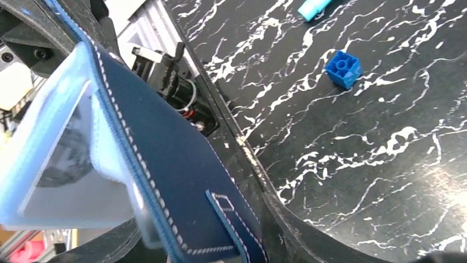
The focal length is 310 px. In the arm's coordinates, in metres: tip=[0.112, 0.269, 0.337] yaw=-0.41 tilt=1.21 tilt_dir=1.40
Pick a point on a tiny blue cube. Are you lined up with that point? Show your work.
Tiny blue cube: at (343, 68)
Going straight down, the gripper lands at: (344, 229)
Error right in the image ≈ 0.031 m
Error up in the image ≈ 0.211 m
Image right, in the arm's axes = (cos(yaw), sin(yaw)) = (cos(-0.41), sin(-0.41)) = (0.917, -0.399)
Image up, in the arm's axes = (-sin(yaw), cos(yaw)) = (0.399, 0.917)
Move = error right × image right + error up × image up = 0.031 × (0.917, -0.399) + 0.211 × (0.399, 0.917) = (0.113, 0.181) m
Goal = tip + move = (0.112, 0.269) + (0.113, 0.181) = (0.225, 0.450) m
Length of the move = √(0.113² + 0.181²) = 0.213 m
Lined up (within 0.02 m)? 0.213 ≥ 0.02, so no
